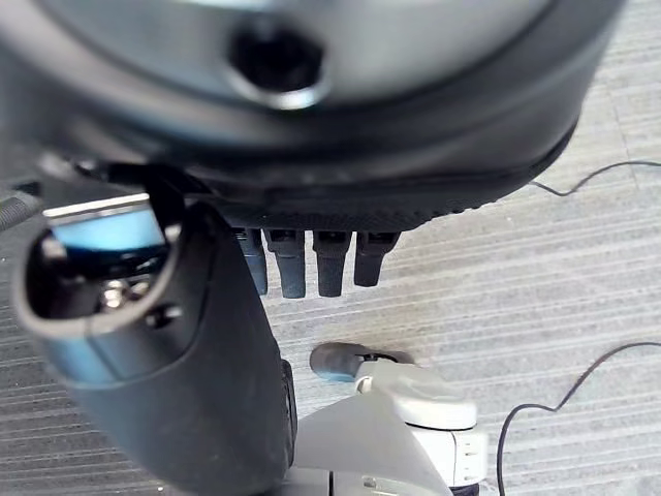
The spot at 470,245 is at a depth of 61 centimetres.
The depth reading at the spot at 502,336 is 60 centimetres.
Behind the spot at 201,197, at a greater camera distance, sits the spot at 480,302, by 55 centimetres.
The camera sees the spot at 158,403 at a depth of 5 centimetres.
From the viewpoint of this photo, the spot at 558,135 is 6 centimetres away.
